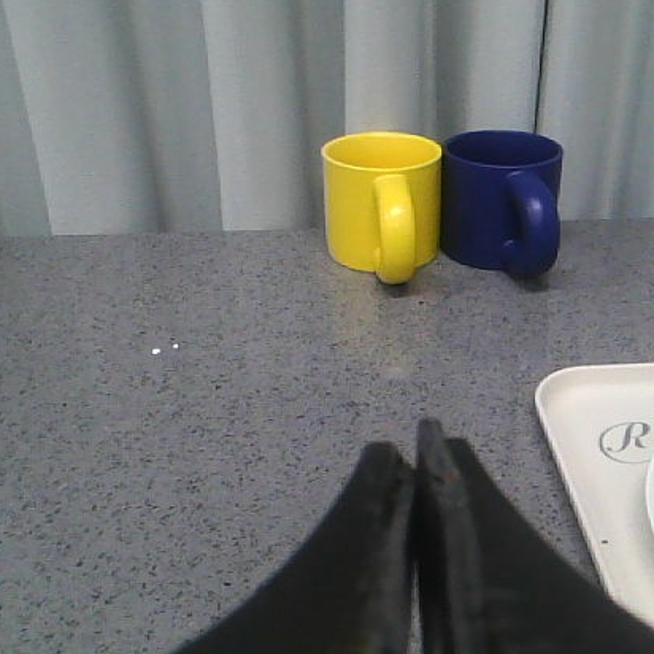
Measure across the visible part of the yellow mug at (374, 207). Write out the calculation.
Physical size ≈ 8.3 cm
Opposite edges: (326, 207), (438, 207)
Size in the image = 438 − 326 = 112 px
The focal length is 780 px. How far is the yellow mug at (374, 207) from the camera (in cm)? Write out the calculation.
Distance = focal length × physical size / size in the image = 780 × 8.3 / 112 = 57.8 cm
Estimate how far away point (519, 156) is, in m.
0.607
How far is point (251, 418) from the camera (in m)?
0.424
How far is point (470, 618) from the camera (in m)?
0.076
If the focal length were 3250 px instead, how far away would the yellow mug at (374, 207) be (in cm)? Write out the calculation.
Distance = focal length × physical size / size in the image = 3250 × 8.3 / 112 = 240.8 cm
